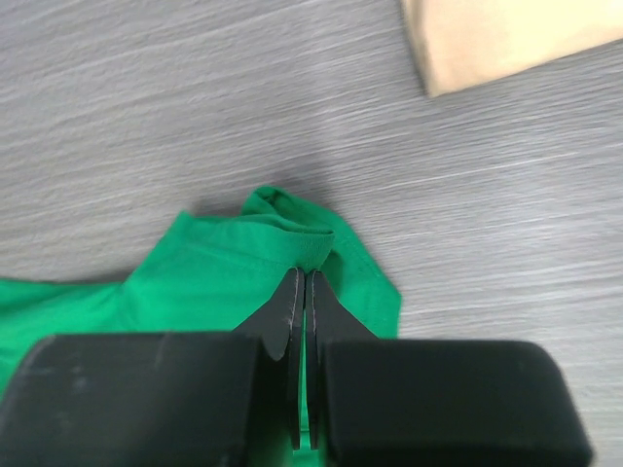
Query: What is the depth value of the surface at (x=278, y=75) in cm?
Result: Looks like 25.7 centimetres.
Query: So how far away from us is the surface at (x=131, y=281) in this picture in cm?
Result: It's about 28.4 centimetres away.
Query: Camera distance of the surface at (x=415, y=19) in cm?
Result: The camera is 22.4 centimetres from the surface at (x=415, y=19).
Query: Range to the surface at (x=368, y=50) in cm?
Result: I'd estimate 24.5 centimetres.
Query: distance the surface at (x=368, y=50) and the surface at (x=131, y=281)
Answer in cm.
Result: They're about 23.4 centimetres apart.
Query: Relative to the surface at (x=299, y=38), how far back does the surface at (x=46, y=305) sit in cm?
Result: By about 5.3 centimetres.
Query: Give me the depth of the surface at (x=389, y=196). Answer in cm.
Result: Somewhere near 25.7 centimetres.
